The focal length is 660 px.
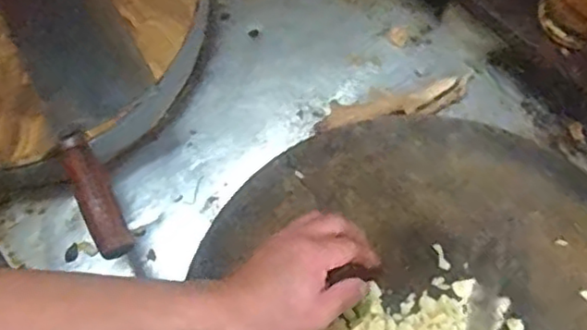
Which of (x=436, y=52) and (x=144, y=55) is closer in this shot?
(x=144, y=55)

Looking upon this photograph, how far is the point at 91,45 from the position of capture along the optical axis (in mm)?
587

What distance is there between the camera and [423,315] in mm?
548

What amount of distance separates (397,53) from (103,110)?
299mm

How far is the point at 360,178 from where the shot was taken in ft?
1.939

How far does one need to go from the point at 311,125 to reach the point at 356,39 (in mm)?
106

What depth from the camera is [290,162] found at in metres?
0.594

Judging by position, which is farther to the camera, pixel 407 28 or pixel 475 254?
pixel 407 28

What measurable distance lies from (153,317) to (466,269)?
26.9 cm

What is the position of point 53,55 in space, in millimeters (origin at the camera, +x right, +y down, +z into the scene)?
(-222, -101, 584)

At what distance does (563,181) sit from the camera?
585 mm

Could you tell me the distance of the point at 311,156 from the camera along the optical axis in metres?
0.595

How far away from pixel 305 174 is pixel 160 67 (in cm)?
16.4

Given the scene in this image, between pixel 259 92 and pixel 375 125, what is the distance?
12.4 cm

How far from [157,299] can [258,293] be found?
0.073 meters

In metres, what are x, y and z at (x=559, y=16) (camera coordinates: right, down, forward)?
(0.218, -0.124, 0.572)

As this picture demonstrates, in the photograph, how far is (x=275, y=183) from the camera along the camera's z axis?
58.7cm

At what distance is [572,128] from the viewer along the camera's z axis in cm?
64.9

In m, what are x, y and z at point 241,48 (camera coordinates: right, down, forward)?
(-0.054, -0.120, 0.668)

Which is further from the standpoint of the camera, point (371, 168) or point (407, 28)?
point (407, 28)

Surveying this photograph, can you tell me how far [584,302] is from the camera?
22.02 inches
